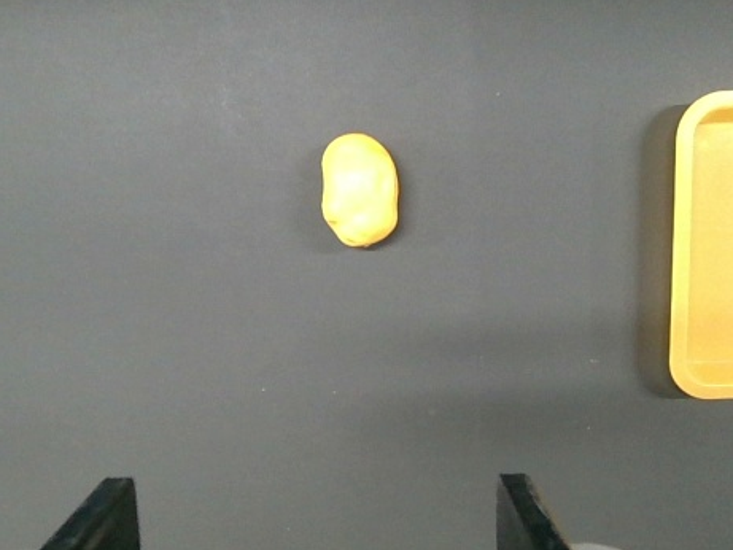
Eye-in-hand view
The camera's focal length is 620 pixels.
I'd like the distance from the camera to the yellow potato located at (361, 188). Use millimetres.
497 millimetres.
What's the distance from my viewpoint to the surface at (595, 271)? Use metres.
0.554 metres.
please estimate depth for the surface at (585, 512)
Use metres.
0.589 metres.
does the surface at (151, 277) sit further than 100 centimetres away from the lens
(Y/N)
N.
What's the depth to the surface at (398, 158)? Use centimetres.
54.3 centimetres.
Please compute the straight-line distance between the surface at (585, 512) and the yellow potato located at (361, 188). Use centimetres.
37.9 centimetres.
